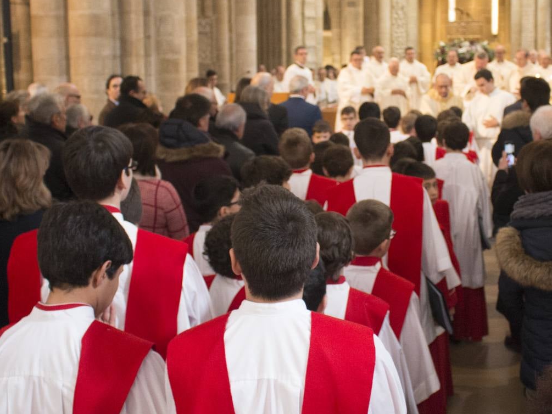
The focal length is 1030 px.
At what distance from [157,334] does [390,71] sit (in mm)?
14078

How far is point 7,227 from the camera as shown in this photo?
4.40 m

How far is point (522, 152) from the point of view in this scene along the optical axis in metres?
4.55

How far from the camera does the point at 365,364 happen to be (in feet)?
8.53

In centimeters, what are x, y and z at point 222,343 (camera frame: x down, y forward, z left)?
(35, 266, 13)

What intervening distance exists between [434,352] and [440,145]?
2.62m

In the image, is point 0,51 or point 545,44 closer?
point 0,51

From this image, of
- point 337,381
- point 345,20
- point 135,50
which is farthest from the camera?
point 345,20

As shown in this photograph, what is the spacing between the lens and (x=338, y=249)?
360 cm

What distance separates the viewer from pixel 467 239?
22.8ft

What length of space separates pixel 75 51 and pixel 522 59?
7958mm

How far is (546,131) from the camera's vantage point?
21.1 feet

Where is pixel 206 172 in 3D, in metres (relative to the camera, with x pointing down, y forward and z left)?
(-0.21, 6.37, 0.42)

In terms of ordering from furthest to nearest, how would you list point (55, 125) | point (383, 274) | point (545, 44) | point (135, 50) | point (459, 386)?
point (545, 44)
point (135, 50)
point (55, 125)
point (459, 386)
point (383, 274)

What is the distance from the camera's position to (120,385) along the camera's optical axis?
8.84 ft

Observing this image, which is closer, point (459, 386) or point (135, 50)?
point (459, 386)

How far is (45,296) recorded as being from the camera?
11.6 ft

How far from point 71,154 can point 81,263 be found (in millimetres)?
982

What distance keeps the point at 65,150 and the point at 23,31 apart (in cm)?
980

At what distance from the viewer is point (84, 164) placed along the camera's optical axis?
3616mm

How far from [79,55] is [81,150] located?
29.8ft

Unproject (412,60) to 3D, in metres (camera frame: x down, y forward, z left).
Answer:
(-2.66, 18.54, -2.46)

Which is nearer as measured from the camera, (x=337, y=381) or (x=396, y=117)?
(x=337, y=381)
